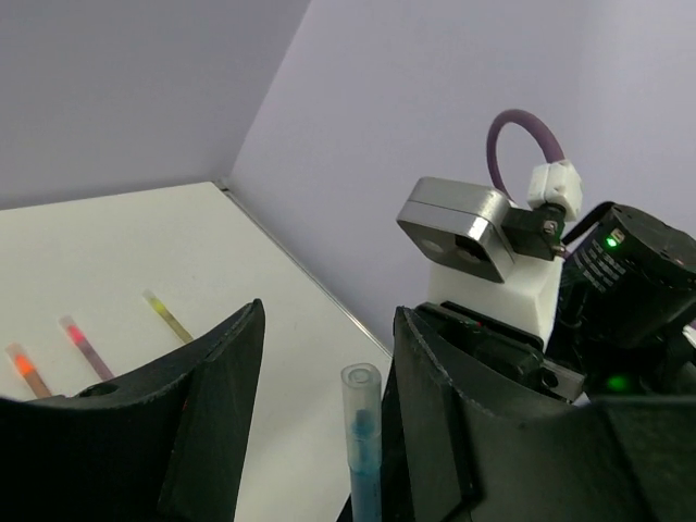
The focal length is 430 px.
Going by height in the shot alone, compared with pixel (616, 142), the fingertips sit lower.
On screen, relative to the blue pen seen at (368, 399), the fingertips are higher.
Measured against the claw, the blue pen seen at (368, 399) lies right.
